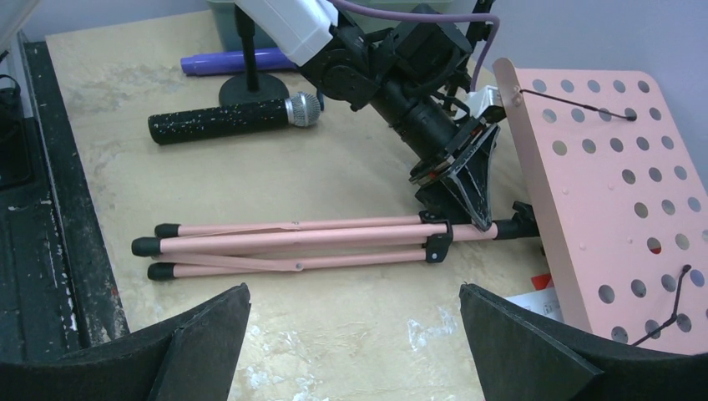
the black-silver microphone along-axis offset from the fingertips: 38.1 cm
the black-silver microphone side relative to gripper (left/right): left
